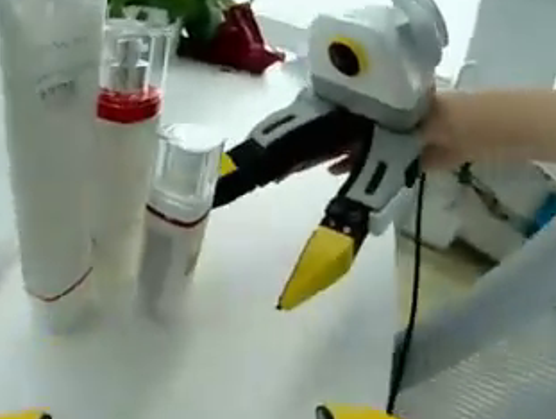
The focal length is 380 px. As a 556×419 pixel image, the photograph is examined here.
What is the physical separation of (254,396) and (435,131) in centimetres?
20.3

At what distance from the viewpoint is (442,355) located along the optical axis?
0.858 feet

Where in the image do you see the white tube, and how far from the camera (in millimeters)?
[49,131], 125 millimeters

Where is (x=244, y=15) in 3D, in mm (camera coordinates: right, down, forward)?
(-63, -529, 943)

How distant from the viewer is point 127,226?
0.690 feet

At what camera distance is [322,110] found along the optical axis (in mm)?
249

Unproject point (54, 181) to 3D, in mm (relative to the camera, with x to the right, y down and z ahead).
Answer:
(-92, -13, 138)

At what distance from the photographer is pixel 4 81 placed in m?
0.102

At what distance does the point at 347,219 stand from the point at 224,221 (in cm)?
16.7

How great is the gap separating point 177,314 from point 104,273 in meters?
0.055

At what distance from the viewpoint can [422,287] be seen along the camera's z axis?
1.867 m

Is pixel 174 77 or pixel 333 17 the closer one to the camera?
pixel 333 17

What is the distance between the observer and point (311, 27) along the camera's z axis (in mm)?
213

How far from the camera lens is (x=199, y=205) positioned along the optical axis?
0.595ft

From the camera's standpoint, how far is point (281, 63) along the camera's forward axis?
120.5 cm

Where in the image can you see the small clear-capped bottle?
(177,215)

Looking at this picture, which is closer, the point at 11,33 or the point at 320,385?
the point at 11,33

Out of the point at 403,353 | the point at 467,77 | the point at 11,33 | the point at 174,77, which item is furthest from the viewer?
the point at 467,77

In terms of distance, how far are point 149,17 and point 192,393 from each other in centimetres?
86.0

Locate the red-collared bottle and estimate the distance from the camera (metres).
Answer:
(127, 149), 0.180 metres
